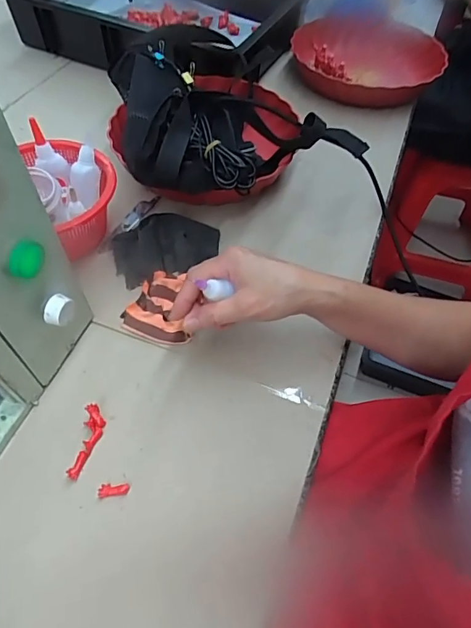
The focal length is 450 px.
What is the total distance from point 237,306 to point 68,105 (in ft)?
1.730

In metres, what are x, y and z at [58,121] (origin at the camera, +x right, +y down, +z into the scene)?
(-0.276, -0.300, 0.695)

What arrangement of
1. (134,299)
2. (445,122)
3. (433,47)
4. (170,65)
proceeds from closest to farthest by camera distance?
(134,299), (170,65), (433,47), (445,122)

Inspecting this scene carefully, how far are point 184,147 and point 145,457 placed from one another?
0.300m

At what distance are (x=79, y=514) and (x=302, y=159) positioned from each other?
477 millimetres

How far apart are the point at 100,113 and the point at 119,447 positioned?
21.59 inches

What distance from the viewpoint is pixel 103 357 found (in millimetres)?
444

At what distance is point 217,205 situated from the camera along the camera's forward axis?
557mm

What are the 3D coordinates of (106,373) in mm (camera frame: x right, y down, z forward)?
(-123, 56, 436)

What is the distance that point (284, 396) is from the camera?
430 millimetres

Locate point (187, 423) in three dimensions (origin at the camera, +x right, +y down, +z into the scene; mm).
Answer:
(-43, 99, 417)

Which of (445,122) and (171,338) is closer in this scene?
(171,338)

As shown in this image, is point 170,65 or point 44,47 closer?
point 170,65

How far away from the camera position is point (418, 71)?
73.2 cm

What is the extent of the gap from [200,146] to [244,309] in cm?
19.0

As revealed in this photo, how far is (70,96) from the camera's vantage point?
708 mm

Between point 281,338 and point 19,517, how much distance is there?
26.8 centimetres

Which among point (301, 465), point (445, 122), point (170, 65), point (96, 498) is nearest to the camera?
point (96, 498)

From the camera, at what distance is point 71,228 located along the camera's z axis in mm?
446

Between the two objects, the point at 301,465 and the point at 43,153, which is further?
the point at 43,153

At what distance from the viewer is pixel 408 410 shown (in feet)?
1.739

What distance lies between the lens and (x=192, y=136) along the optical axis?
457 millimetres

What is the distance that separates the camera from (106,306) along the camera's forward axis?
1.544 ft
